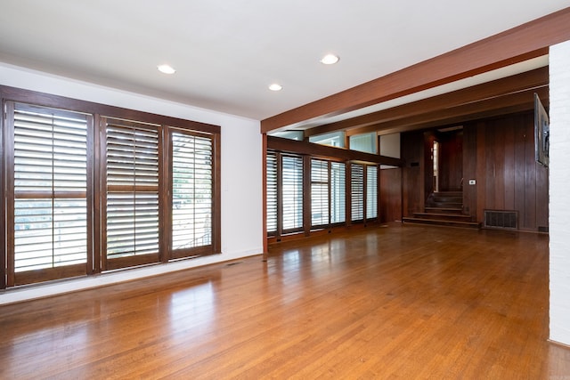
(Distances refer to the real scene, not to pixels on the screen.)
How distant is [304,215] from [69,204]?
4.61 metres

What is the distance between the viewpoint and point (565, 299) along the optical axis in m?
1.97

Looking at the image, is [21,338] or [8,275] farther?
[8,275]

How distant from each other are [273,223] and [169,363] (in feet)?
13.8

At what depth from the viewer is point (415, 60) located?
9.01 ft

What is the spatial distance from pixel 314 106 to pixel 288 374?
343 cm

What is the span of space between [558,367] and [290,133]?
227 inches

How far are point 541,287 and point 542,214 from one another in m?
5.29

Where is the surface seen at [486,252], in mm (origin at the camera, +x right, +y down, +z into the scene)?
(3762, 1163, 4910)

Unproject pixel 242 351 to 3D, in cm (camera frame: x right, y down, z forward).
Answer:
(-31, 120, 195)

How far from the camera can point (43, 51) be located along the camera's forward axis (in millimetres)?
2516

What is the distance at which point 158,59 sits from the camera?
2693mm

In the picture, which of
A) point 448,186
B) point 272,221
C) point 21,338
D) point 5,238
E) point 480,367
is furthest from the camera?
point 448,186

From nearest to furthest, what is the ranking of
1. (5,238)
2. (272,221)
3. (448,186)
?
(5,238), (272,221), (448,186)

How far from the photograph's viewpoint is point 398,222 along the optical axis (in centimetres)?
963

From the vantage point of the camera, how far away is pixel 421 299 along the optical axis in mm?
2848

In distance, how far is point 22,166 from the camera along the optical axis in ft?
9.41

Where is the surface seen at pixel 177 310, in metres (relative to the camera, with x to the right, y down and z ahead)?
(-1.09, 1.22, 2.66)

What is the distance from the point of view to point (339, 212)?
7.66 meters

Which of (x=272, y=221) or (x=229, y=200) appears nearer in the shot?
(x=229, y=200)

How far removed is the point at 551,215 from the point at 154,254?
14.3 feet

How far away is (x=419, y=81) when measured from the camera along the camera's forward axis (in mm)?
2822

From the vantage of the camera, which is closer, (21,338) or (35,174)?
(21,338)
